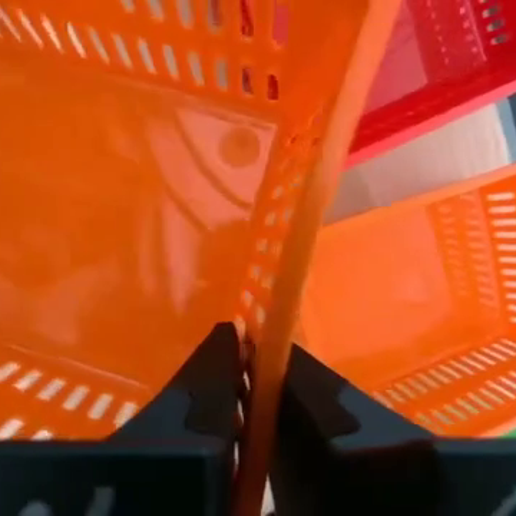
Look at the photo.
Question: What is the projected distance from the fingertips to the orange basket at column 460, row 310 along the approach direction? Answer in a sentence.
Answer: Looking down the gripper's axis, the fingertips are behind the orange basket at column 460, row 310 by 15.9 cm.

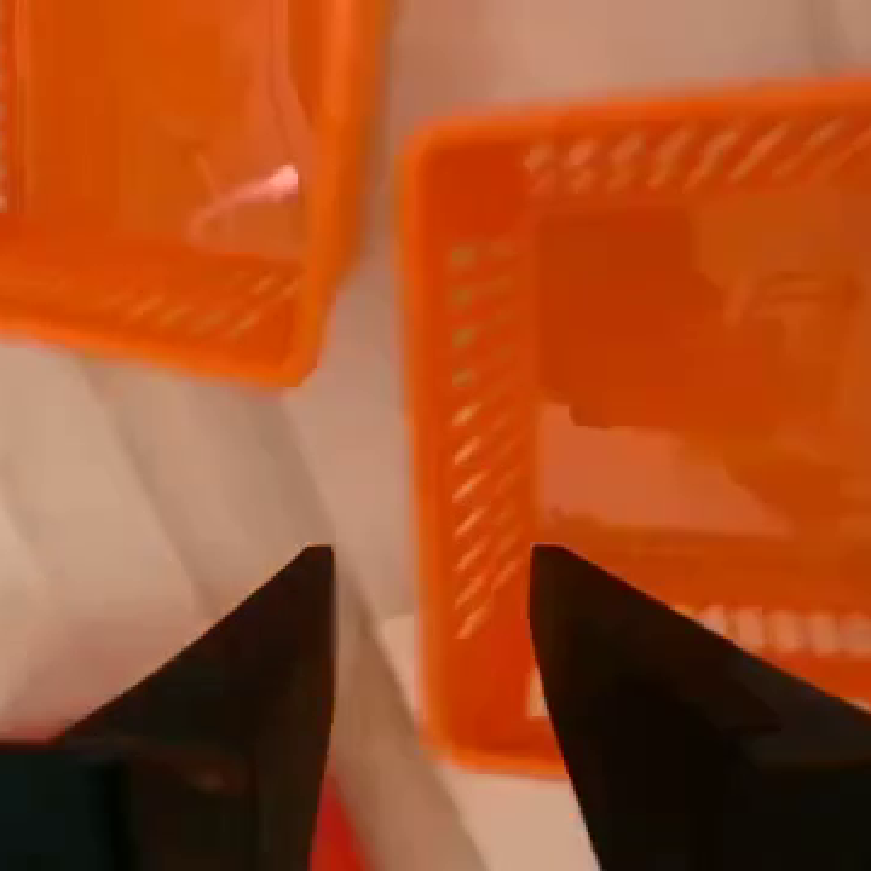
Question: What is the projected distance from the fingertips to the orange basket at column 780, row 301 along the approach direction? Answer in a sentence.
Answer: Looking down the gripper's axis, the fingertips are behind the orange basket at column 780, row 301 by 5.9 cm.

